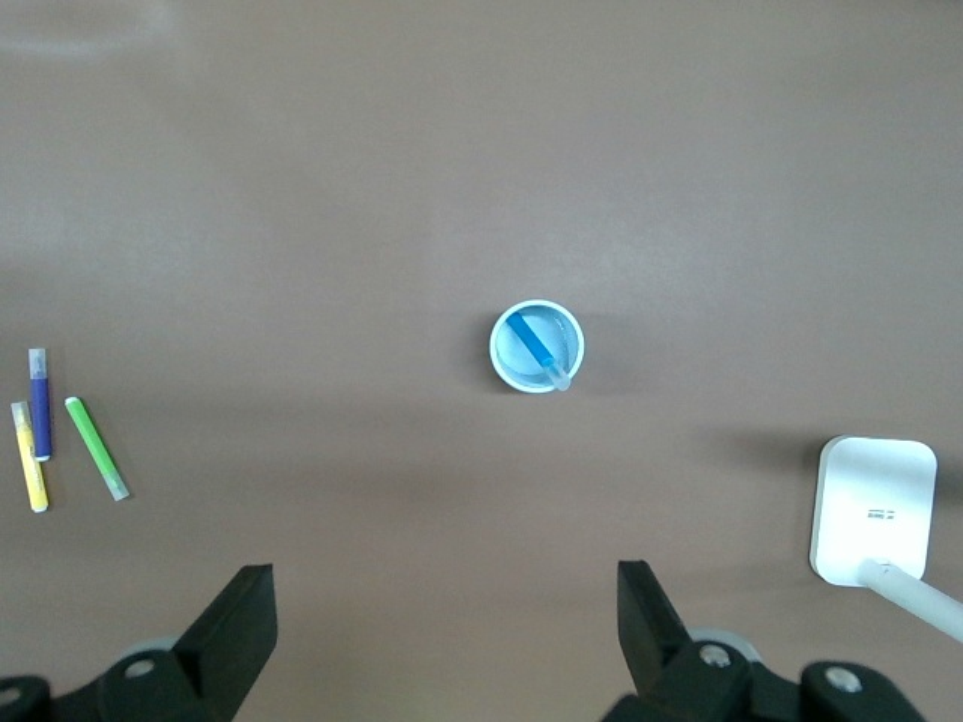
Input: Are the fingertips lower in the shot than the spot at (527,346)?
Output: yes
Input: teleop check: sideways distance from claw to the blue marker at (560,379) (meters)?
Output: 0.09 right
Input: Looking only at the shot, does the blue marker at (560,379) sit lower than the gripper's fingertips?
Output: no
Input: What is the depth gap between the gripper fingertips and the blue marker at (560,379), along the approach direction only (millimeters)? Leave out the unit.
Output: 397
